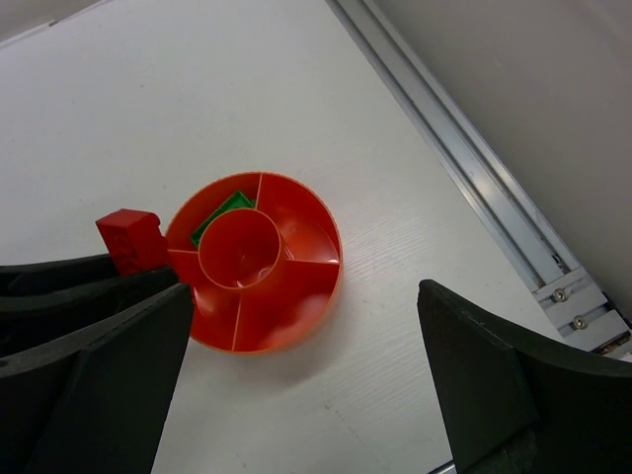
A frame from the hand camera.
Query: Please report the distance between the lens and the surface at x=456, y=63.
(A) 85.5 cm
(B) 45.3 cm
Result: (B) 45.3 cm
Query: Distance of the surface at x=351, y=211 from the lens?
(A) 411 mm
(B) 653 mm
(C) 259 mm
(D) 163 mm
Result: (A) 411 mm
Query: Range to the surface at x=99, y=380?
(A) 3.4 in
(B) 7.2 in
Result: (A) 3.4 in
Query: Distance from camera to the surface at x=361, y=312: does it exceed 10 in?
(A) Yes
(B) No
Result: (A) Yes
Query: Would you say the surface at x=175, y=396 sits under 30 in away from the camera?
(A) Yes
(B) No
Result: (A) Yes
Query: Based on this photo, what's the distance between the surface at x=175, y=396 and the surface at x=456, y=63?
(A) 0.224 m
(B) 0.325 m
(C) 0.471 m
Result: (C) 0.471 m
